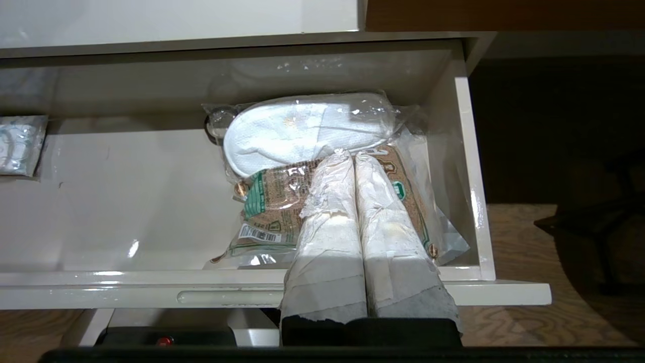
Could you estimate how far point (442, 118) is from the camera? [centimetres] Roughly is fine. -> 45 cm
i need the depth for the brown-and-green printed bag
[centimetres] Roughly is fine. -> 46 cm
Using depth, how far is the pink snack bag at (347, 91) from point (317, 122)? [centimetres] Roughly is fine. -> can't see any pink snack bag
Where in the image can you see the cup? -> not in frame
